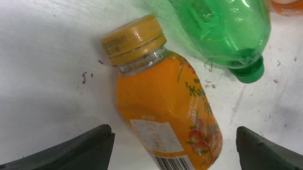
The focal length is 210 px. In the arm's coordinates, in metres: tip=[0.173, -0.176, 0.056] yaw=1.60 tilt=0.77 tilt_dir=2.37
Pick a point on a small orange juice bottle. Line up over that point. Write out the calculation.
Small orange juice bottle: at (167, 113)
Where the gripper would land: (173, 129)
Offset right in the picture ≈ -0.007 m
Offset up in the picture ≈ 0.018 m
Picture right, in the arm's axes = (cos(yaw), sin(yaw)) = (cos(1.60), sin(1.60)) = (-0.029, 1.000)
Picture up, in the arm's axes = (-sin(yaw), cos(yaw)) = (-1.000, -0.029)
Move = offset right * picture right + offset up * picture up = -0.007 * (-0.029, 1.000) + 0.018 * (-1.000, -0.029) = (-0.018, -0.008) m
New position = tip + move = (0.173, -0.176) + (-0.018, -0.008) = (0.155, -0.184) m
Distance to move = sqrt((-0.018)^2 + (-0.008)^2) = 0.01970 m
Lined up to begin with (within 0.02 m)? 0.01970 < 0.02, so yes
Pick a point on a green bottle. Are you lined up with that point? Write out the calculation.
Green bottle: at (218, 21)
Where the gripper would land: (173, 129)
Offset right in the picture ≈ 0.036 m
Offset up in the picture ≈ 0.072 m
Picture right, in the arm's axes = (cos(yaw), sin(yaw)) = (cos(1.60), sin(1.60)) = (-0.029, 1.000)
Picture up, in the arm's axes = (-sin(yaw), cos(yaw)) = (-1.000, -0.029)
Move = offset right * picture right + offset up * picture up = 0.036 * (-0.029, 1.000) + 0.072 * (-1.000, -0.029) = (-0.073, 0.034) m
New position = tip + move = (0.173, -0.176) + (-0.073, 0.034) = (0.100, -0.142) m
Distance to move = sqrt((-0.073)^2 + 0.034^2) = 0.081 m
Lined up (within 0.02 m)? 0.081 >= 0.02, so no
